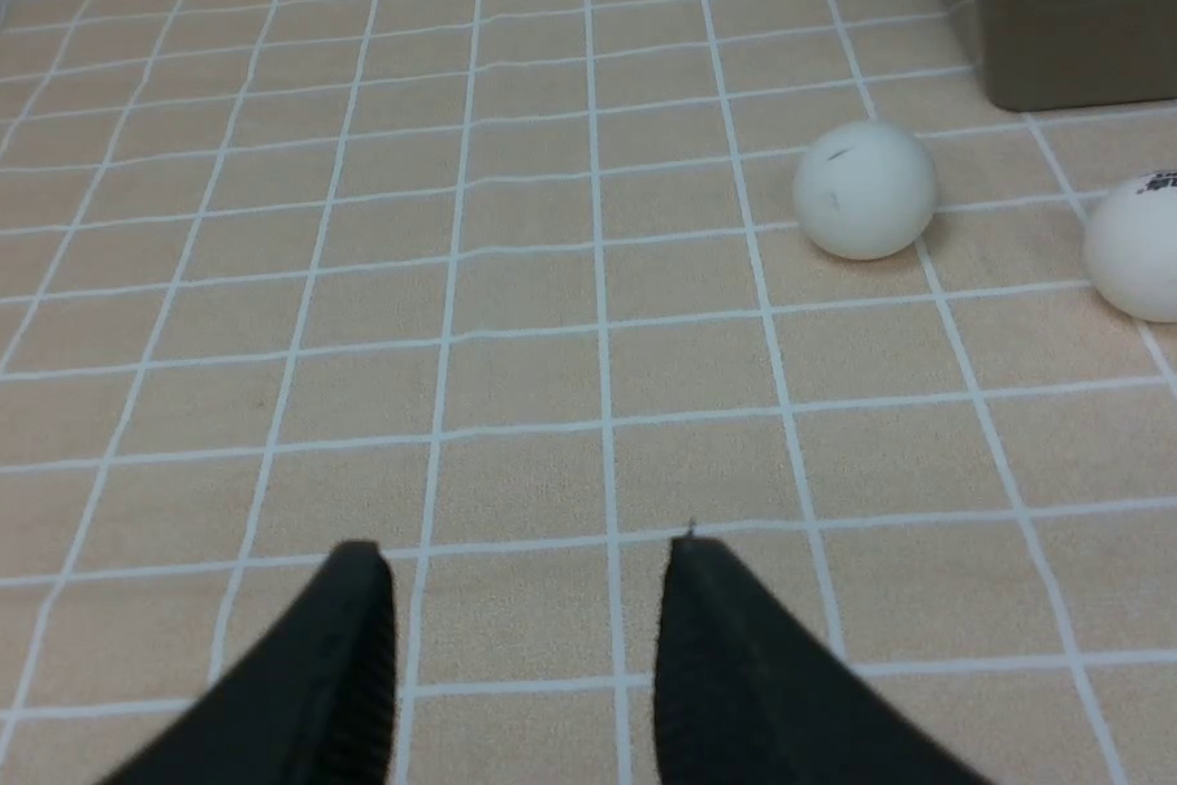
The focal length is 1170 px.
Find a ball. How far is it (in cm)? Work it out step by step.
Position in the image: (1175, 228)
Edges: (1171, 170), (1171, 321)
Apparent size = 321 - 170 = 151 px
Real size: about 3.8 cm
Distance = focal length * real size / apparent size = 1170 * 3.8 / 151 = 29.4 cm
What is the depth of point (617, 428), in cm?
31.3
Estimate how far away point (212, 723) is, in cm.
8.2
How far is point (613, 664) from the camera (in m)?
0.261
